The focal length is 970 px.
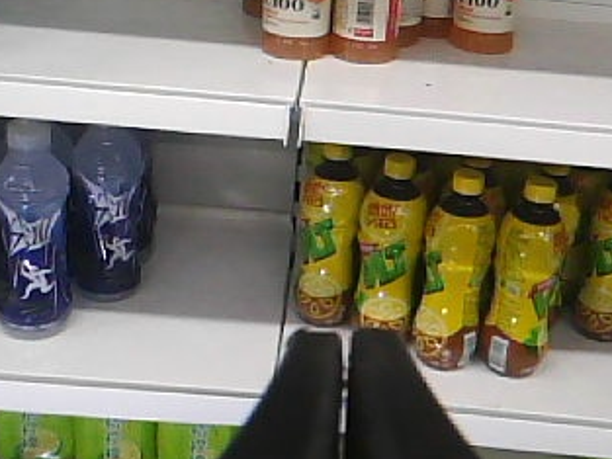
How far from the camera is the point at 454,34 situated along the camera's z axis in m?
0.95

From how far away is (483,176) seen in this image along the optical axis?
904mm

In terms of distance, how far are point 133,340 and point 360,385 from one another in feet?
2.98

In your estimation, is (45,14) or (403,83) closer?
(403,83)

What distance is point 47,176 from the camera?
92.1 cm

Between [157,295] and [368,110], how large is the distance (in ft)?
1.26

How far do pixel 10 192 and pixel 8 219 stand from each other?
2.7cm

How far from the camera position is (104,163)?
3.206ft

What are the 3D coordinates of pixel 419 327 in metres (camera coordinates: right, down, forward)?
(0.112, 0.096, 0.962)

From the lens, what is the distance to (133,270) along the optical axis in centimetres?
105.3

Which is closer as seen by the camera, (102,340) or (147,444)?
(102,340)

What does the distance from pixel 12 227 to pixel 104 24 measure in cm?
21.1

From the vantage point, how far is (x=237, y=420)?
0.94 metres

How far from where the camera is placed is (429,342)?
0.96m

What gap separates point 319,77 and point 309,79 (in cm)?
1.1

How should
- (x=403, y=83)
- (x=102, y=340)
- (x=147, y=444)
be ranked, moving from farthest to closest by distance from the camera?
(x=147, y=444), (x=102, y=340), (x=403, y=83)

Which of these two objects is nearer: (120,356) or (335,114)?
(335,114)

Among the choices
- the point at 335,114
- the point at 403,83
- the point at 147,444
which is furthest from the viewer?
the point at 147,444

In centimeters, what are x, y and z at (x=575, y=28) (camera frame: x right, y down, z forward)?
(29.4, -22.0, 103.6)

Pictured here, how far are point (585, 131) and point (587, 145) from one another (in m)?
0.01

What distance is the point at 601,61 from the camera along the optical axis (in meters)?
0.94

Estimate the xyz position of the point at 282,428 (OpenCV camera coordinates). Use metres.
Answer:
(-0.002, 0.019, 0.093)

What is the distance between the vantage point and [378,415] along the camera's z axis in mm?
95
